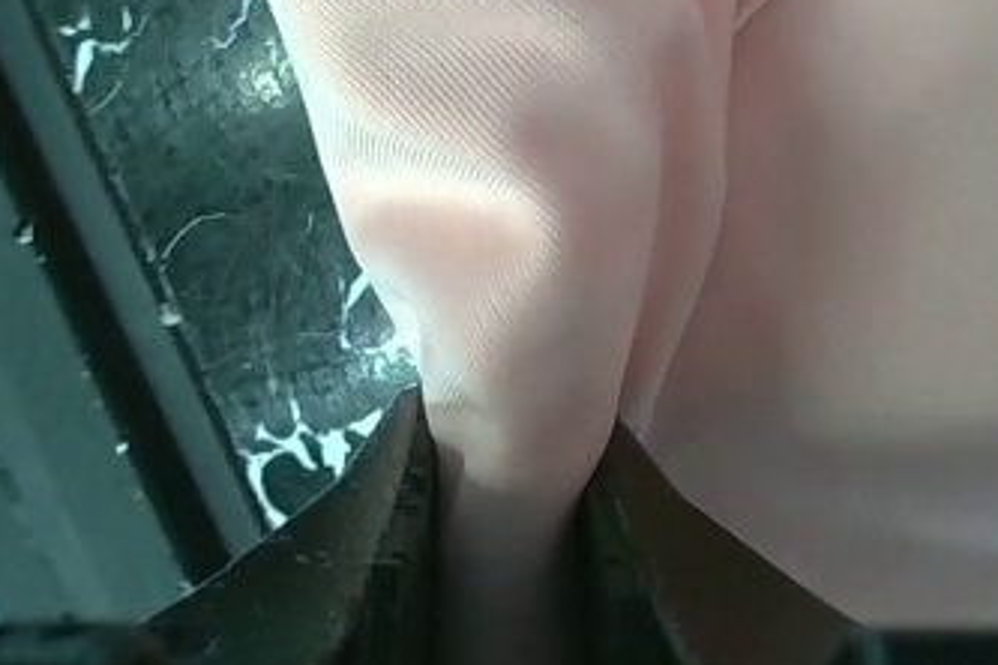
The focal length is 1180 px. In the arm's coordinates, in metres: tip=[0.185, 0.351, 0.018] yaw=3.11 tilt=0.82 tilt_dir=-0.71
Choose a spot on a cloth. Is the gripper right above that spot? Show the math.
Cloth: at (963, 145)
Where the gripper would land: (560, 387)
Gap right in the image ~ 0.050 m
Gap up in the image ~ 0.043 m
Image right, in the arm's axes = (cos(yaw), sin(yaw)) = (cos(3.11), sin(3.11)) = (-1.000, 0.032)
Image up, in the arm's axes = (-sin(yaw), cos(yaw)) = (-0.032, -1.000)
Move = gap right * image right + gap up * image up = 0.050 * (-1.000, 0.032) + 0.043 * (-0.032, -1.000) = (-0.051, -0.041) m
Goal = tip + move = (0.185, 0.351) + (-0.051, -0.041) = (0.134, 0.310) m
Length of the move = sqrt((-0.051)**2 + (-0.041)**2) = 0.065 m
Lined up (within 0.02 m)? 0.065 >= 0.02, so no
